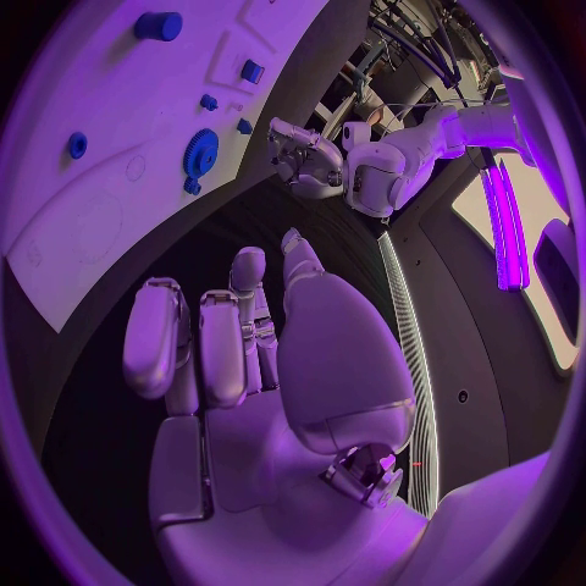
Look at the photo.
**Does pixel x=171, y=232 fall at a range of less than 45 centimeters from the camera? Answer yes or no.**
yes

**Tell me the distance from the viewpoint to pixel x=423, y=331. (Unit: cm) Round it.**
Around 128 centimeters.

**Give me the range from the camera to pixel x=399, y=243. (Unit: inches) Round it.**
Approximately 87 inches.

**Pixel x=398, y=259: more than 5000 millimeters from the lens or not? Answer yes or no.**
no

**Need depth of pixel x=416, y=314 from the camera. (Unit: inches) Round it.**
It's roughly 56 inches from the lens.

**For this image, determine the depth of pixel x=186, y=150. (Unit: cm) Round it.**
I'd estimate 16 centimeters.

